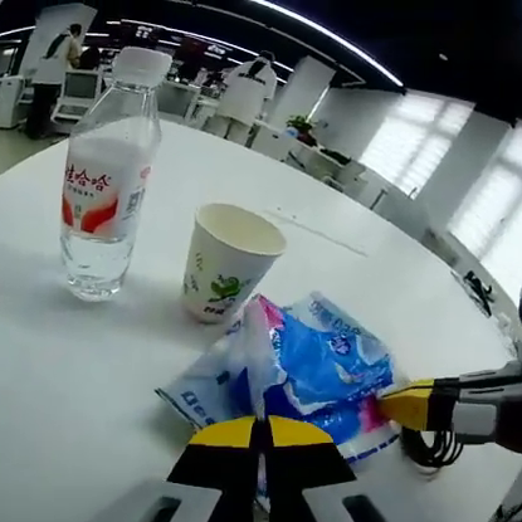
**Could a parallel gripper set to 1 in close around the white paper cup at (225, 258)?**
No.

